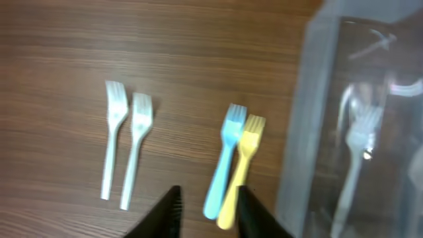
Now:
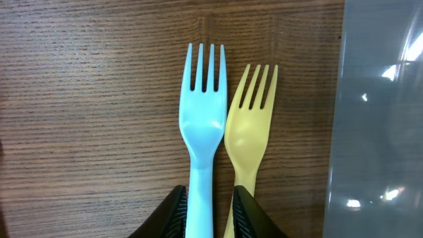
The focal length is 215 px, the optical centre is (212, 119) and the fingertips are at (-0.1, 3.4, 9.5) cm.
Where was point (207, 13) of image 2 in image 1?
[241, 94]
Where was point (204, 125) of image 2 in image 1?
[231, 135]
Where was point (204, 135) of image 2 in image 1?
[230, 139]
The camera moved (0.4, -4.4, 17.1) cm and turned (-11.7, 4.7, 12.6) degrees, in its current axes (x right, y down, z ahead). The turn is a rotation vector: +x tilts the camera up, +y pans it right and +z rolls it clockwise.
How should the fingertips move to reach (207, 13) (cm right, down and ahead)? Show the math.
Match in image 1: (241, 94)
Lens distortion: small
Without the rotation = (241, 94) rotated by (11.7, -4.7, -12.6) degrees = (213, 44)
Shift in y = 44 - 13 = 31 px
Pixels from centre = 44 - 119 = -75 px
Depth = (focal length * move down - pixels from centre * move ahead) / shift = (215 * (-4.4) - (-75) * 17.1) / 31 = (-946 - (-1282.5)) / 31 = 336.5 / 31 = 10.9 cm
Right of the camera = (x - centre x) * depth / focal length = (207 - 212) * 10.9 / 215 = -0.3 cm
Down from the camera = (y - centre y) * depth / focal length = (13 - 119) * 10.9 / 215 = -5.4 cm
Offset = (right, down, depth) - fingertips = (-0.3, -5.4, 10.9) - (-0.1, 3.4, 9.5) = (-0.2, -8.8, 1.4) cm
Between the fingers? no
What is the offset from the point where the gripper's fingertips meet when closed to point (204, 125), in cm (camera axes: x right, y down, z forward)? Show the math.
Match in image 1: (231, 135)
Lens distortion: small
Without the rotation = (231, 135) rotated by (11.7, -4.7, -12.6) degrees = (212, 89)
Shift in y = 89 - 125 = -36 px
Pixels from centre = 89 - 119 = -30 px
Depth = (focal length * move down - pixels from centre * move ahead) / shift = (215 * (-4.4) - (-30) * 17.1) / (-36) = (-946 - (-513)) / (-36) = -433 / (-36) = 12.0 cm
Right of the camera = (x - centre x) * depth / focal length = (204 - 212) * 12.0 / 215 = -0.4 cm
Down from the camera = (y - centre y) * depth / focal length = (125 - 119) * 12.0 / 215 = 0.3 cm
Offset = (right, down, depth) - fingertips = (-0.4, 0.3, 12.0) - (-0.1, 3.4, 9.5) = (-0.3, -3.1, 2.5) cm
Between the fingers? no
